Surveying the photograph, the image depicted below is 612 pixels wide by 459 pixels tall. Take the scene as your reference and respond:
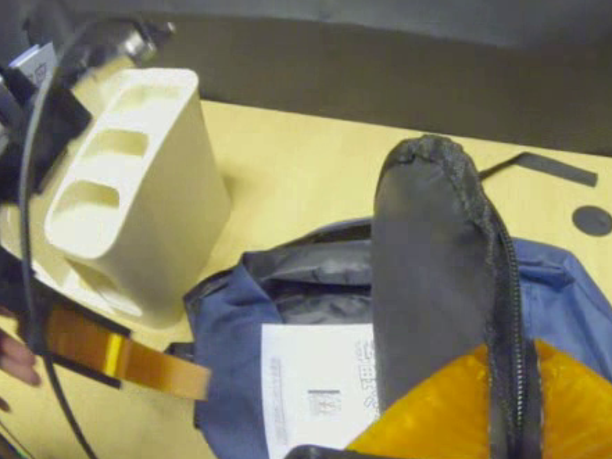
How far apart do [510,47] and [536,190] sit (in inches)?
8.60

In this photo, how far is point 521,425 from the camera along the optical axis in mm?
90

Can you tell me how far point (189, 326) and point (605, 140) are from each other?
61.7 cm

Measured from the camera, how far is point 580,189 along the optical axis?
0.525 meters

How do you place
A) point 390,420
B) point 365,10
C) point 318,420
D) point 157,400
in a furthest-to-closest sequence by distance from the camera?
point 365,10 → point 157,400 → point 318,420 → point 390,420

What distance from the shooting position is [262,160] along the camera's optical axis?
689mm

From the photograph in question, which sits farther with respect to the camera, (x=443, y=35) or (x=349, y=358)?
(x=443, y=35)

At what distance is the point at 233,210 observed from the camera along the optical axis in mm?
621

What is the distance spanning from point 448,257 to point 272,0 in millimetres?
597

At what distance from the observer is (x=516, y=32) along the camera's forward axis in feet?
1.501

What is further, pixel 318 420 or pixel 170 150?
pixel 170 150

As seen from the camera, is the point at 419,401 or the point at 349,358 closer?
the point at 419,401

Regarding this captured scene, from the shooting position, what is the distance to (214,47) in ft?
2.391

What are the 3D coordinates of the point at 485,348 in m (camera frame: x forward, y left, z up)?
(0.128, -0.051, -0.042)

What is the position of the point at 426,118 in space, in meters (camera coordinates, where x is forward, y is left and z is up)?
(0.646, -0.175, 0.189)

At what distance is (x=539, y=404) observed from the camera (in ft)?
0.313

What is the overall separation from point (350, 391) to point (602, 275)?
1.016 feet

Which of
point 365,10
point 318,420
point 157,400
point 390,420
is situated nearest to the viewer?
point 390,420

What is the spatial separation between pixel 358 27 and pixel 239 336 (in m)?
0.455

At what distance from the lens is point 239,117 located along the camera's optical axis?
796mm

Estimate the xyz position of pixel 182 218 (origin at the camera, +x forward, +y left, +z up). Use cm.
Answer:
(50.4, 14.3, 1.1)

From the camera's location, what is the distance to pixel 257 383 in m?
0.386

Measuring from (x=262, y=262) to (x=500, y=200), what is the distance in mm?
313
